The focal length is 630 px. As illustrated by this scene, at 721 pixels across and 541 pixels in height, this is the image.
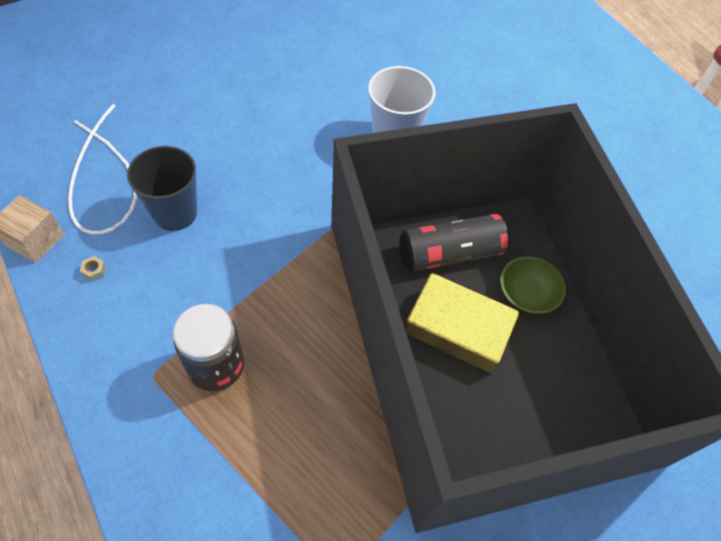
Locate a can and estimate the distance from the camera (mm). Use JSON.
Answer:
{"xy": [453, 242], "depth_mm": 788}

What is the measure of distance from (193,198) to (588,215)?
19.22 inches

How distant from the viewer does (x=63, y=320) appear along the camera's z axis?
2.495 feet

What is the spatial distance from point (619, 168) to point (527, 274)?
0.26 m

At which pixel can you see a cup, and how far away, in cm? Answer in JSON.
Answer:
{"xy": [399, 97], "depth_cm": 91.8}

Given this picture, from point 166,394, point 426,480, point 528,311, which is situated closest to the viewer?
point 426,480

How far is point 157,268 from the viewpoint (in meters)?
0.81

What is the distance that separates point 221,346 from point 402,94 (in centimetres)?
47.2

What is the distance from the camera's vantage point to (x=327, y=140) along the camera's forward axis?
93.3cm

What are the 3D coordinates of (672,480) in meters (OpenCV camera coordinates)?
(0.349, 0.234, 0.705)

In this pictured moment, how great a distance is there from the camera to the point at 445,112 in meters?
0.98

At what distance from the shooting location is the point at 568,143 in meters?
0.77

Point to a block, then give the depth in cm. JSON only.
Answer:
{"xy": [29, 228], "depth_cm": 76.4}

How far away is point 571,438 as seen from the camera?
2.360 feet

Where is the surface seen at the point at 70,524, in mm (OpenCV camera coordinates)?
(-667, 584, 1453)

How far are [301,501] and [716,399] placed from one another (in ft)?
1.39

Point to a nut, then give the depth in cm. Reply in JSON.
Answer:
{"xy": [90, 264], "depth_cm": 79.5}

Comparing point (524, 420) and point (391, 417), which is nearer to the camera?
point (391, 417)

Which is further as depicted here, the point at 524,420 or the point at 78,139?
the point at 78,139

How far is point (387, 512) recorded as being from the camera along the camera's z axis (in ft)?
2.19

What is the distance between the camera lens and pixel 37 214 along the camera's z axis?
0.78 metres
